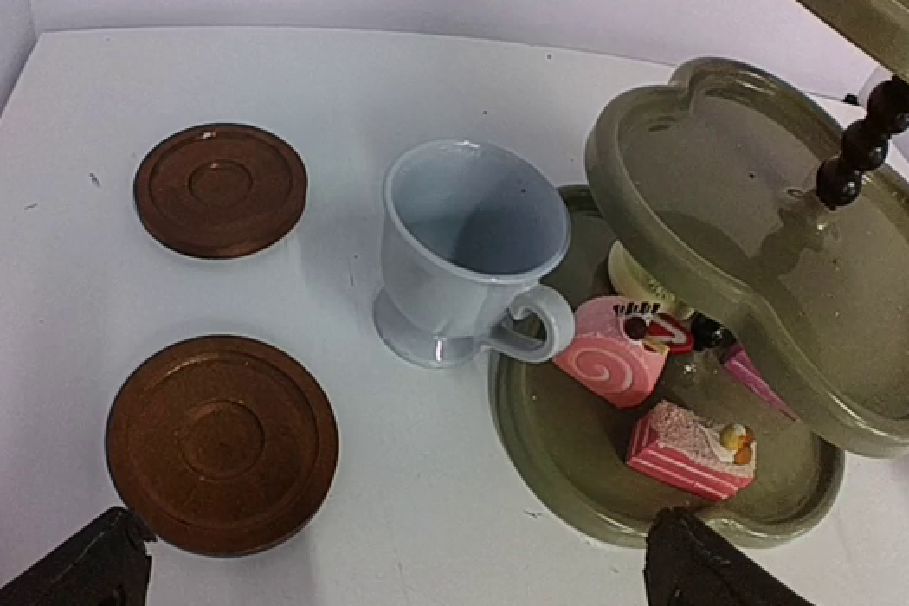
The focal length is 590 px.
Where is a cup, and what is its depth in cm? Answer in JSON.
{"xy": [470, 248], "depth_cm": 31.5}
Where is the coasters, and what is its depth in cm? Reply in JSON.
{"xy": [222, 442], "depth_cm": 25.5}
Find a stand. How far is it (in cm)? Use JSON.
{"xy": [764, 238], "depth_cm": 22.7}
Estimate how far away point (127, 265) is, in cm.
31.3
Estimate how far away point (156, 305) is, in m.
0.302
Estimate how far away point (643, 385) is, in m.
0.289
